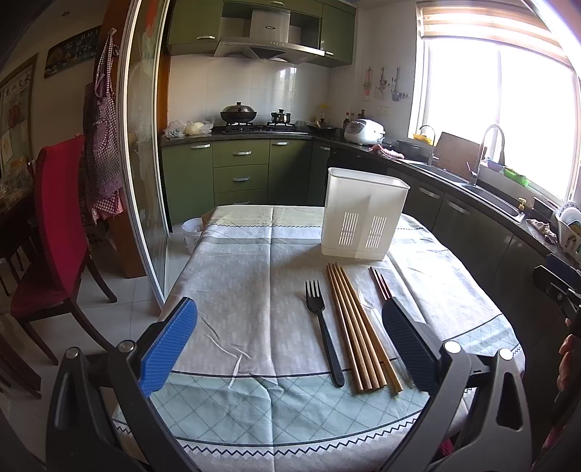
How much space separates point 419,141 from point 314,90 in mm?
1338

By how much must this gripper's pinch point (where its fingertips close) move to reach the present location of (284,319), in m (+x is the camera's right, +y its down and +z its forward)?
(-0.005, 0.077, 0.163)

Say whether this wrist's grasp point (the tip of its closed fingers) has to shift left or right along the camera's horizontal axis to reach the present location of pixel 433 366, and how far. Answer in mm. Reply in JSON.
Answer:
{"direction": "right", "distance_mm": 52}

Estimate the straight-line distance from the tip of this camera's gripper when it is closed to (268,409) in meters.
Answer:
0.154

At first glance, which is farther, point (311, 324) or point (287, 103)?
point (287, 103)

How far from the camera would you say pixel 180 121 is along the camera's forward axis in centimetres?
154.3

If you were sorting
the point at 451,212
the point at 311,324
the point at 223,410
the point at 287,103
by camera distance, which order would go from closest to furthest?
the point at 223,410, the point at 311,324, the point at 451,212, the point at 287,103

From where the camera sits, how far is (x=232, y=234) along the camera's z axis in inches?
18.71

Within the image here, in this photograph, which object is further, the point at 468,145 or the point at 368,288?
the point at 468,145

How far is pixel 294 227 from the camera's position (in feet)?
1.710

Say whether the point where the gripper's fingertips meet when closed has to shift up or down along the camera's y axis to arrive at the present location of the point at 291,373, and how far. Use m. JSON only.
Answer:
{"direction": "down", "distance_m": 0.121}

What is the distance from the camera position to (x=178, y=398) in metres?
0.174

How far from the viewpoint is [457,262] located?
432 mm

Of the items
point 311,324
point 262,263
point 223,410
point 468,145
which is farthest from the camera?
point 468,145

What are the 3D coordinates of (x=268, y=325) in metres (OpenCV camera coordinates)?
(-0.026, 0.117, 0.282)

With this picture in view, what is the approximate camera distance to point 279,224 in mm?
527

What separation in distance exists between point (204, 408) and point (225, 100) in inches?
90.91

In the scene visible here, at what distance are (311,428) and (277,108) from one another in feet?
8.103

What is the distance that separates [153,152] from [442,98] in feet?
7.280

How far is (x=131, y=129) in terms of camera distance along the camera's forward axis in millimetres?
705

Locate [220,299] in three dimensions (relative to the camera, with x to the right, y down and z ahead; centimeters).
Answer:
(-10.1, 9.2, 31.4)

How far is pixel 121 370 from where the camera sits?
1.94 inches

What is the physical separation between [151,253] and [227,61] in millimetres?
1892

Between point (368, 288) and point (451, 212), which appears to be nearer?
point (368, 288)

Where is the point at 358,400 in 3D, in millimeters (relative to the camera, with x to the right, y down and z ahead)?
(78, 181, 192)

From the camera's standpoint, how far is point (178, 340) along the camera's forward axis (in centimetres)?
8.6

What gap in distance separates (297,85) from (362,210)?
90.42 inches
